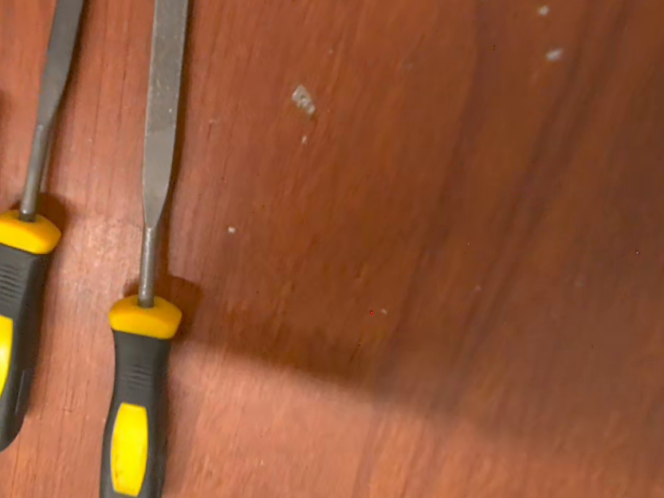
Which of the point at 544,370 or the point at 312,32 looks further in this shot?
the point at 544,370

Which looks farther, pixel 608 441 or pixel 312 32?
pixel 608 441

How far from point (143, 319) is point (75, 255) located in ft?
0.09

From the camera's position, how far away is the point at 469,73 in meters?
0.12

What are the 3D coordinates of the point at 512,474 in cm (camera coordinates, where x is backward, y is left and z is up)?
(-14.6, -3.9, -5.0)

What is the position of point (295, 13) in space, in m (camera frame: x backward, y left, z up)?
(-0.112, 0.009, 0.045)

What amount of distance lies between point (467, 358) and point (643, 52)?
0.215 feet

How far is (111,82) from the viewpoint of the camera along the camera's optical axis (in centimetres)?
11.3

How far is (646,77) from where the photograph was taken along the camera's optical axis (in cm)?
12.2

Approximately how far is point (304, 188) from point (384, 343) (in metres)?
0.04

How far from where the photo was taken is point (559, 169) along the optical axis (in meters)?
0.13

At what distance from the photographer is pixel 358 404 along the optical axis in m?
0.14

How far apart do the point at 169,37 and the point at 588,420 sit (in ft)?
0.40

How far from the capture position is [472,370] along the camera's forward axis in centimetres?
13.8

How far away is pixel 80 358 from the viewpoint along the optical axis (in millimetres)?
133

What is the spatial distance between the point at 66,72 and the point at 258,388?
0.09m

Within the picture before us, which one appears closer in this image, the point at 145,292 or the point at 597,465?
the point at 145,292

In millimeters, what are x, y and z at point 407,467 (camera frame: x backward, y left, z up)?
(-144, -16, -50)

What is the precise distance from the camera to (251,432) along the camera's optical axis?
0.460 feet

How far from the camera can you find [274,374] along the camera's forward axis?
0.14m

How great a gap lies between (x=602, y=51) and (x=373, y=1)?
43 millimetres
